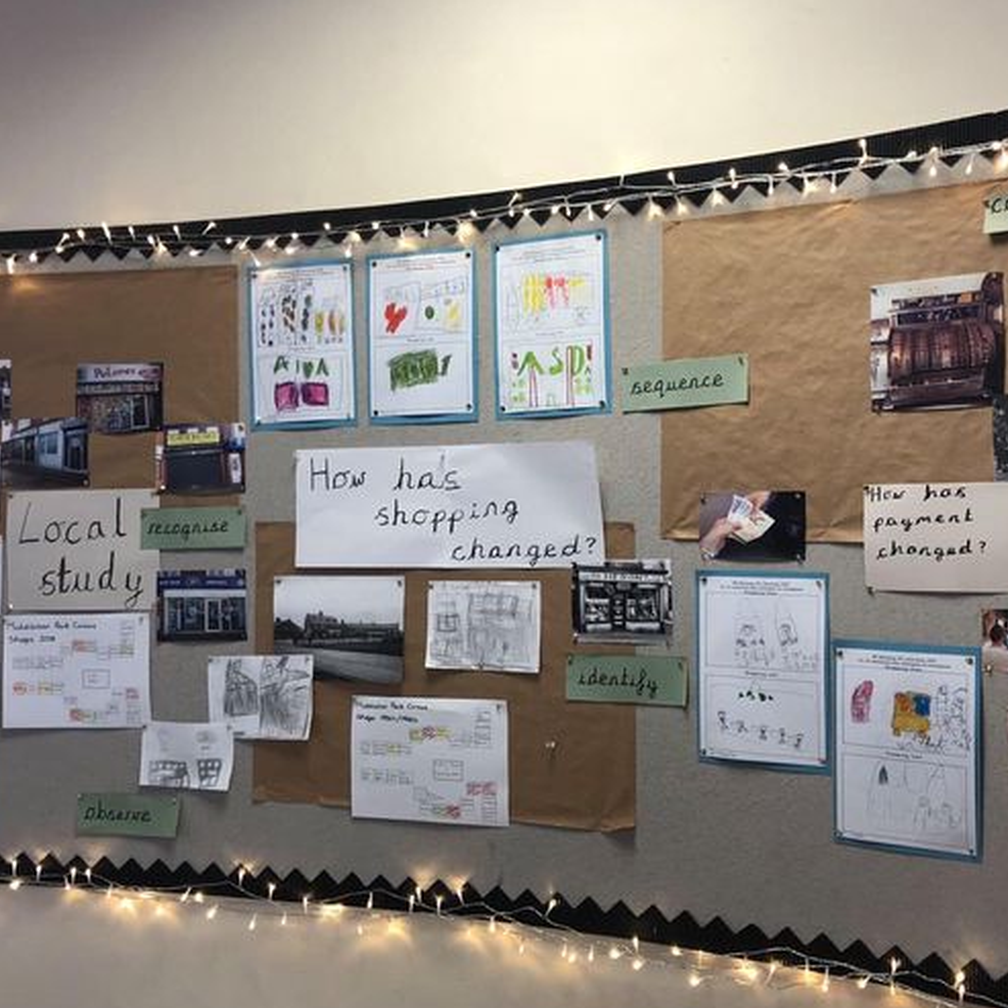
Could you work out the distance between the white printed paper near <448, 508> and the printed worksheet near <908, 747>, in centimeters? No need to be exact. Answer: 85 centimeters
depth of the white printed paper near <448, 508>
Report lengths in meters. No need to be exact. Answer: 1.91 meters
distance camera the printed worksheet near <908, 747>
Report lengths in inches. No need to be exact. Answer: 67 inches
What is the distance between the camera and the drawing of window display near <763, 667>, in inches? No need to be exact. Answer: 69 inches
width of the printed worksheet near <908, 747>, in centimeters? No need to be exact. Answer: 22 centimeters
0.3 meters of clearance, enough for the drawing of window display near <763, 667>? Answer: yep
